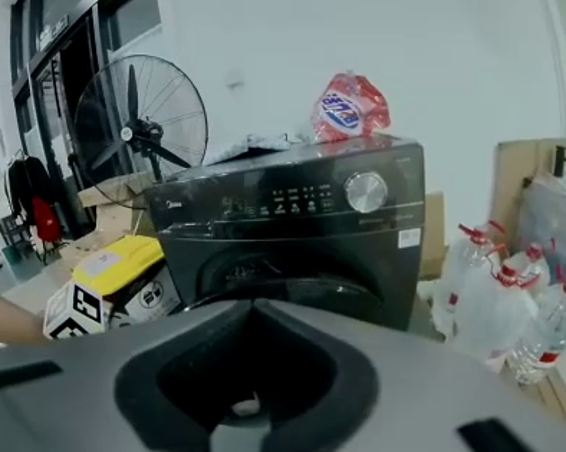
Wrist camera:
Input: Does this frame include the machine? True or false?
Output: True.
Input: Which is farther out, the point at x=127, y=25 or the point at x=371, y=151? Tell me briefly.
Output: The point at x=127, y=25 lies farther out.
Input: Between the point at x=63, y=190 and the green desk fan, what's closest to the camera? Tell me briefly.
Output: I can't tell, because I don't see any green desk fan.
